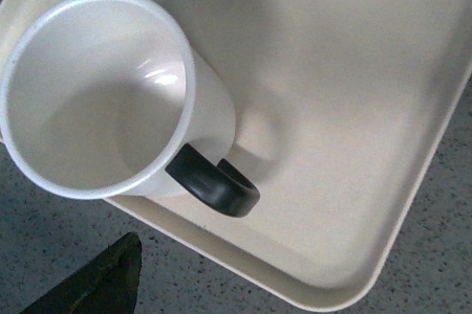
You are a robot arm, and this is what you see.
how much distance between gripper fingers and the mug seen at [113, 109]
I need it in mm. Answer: 185 millimetres
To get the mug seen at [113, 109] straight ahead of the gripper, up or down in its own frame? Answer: down
